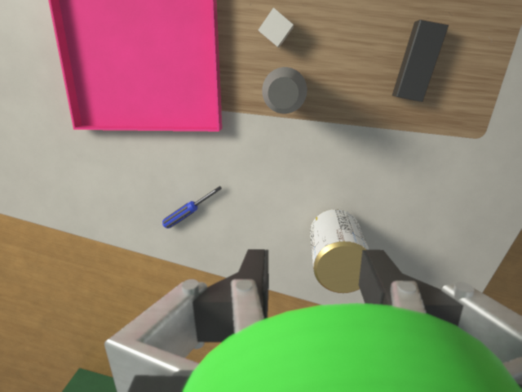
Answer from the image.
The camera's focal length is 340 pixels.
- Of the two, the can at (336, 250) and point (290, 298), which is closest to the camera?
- The can at (336, 250)
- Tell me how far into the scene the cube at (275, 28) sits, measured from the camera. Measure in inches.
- 15.9 in
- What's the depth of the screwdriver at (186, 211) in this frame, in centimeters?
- 51.2 cm
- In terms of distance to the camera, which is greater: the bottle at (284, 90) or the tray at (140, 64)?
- The tray
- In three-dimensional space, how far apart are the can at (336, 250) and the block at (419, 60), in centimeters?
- 24.9 cm
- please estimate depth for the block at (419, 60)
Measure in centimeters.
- 40.6 cm
